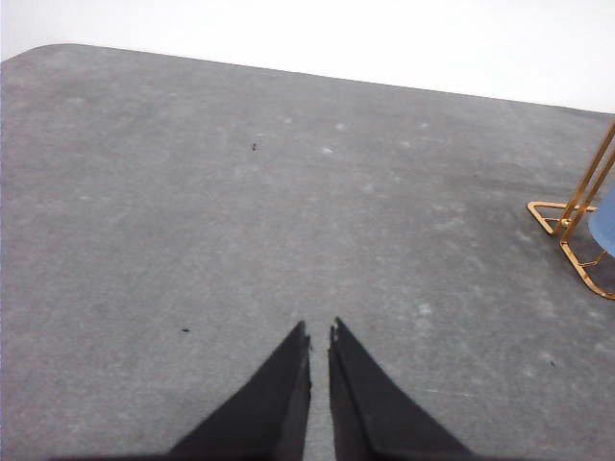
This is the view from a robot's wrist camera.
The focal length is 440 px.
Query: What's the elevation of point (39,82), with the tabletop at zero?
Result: 0.0 cm
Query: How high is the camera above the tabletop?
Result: 20.3 cm
